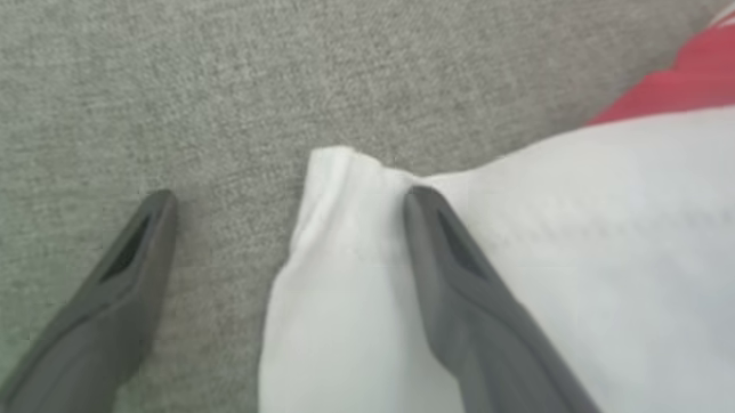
From this vantage point, how far off is pixel column 80, row 81? Use centimetres. Format: JSON
=> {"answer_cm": 9.0}
How far off is pixel column 515, row 343 from whoever took this picture? Use centimetres. Format: JSON
=> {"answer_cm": 7.5}
Checking: how far is pixel column 279, row 25 from pixel column 80, row 81? Use centimetres. Format: JSON
=> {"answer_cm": 3.8}
Find the depth of pixel column 244, row 81. Use centimetres. Format: JSON
=> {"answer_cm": 9.8}
depth of pixel column 260, row 164
Use centimetres. Format: JSON
=> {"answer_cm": 9.6}
